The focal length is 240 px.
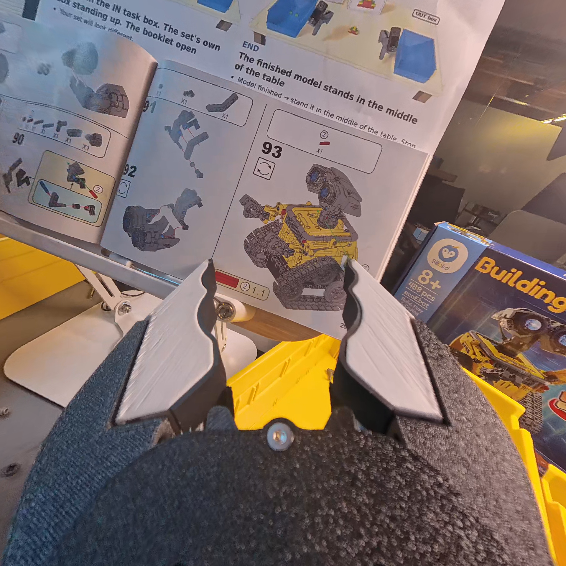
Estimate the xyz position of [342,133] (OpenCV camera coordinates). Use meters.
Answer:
(0.037, -0.093, 0.147)

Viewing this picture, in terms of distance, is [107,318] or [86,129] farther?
[107,318]

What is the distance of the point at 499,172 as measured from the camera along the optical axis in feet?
9.720

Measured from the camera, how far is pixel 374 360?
7.3 centimetres

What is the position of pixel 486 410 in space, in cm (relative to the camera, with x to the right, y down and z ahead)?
(5.2, 3.2, 6.0)

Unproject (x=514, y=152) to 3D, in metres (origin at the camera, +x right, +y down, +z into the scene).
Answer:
(2.798, -1.578, 2.873)

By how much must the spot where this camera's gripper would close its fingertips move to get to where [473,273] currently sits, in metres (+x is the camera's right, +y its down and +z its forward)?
(0.241, 0.002, 0.148)

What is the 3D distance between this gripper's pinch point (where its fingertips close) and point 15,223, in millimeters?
179

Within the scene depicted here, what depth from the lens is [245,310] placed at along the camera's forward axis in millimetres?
157

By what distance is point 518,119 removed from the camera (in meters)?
2.770

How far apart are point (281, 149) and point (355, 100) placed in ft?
0.178

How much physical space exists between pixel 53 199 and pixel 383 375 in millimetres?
212

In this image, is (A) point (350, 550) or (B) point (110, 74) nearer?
(A) point (350, 550)

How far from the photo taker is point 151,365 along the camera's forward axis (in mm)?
71

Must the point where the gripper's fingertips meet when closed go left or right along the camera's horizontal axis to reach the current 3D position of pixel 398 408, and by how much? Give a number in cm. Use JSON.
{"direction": "right", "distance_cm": 3.0}

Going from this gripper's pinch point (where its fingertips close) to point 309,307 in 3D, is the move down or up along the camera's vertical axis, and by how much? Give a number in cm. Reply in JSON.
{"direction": "down", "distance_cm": 3.0}

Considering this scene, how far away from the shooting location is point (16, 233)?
0.155 metres

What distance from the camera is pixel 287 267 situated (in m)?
0.152

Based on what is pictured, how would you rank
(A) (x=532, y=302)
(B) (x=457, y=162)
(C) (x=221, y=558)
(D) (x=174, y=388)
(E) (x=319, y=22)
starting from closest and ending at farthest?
1. (C) (x=221, y=558)
2. (D) (x=174, y=388)
3. (E) (x=319, y=22)
4. (A) (x=532, y=302)
5. (B) (x=457, y=162)

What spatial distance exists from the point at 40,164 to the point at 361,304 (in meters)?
0.216

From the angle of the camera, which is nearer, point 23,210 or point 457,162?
point 23,210

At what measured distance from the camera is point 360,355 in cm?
7.5

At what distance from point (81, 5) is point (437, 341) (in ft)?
0.936

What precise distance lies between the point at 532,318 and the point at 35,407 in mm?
517

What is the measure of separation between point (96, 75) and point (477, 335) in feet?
1.482

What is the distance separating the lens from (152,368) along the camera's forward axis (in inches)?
2.76

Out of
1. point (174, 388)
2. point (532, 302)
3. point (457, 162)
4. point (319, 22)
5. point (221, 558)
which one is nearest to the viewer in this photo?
point (221, 558)
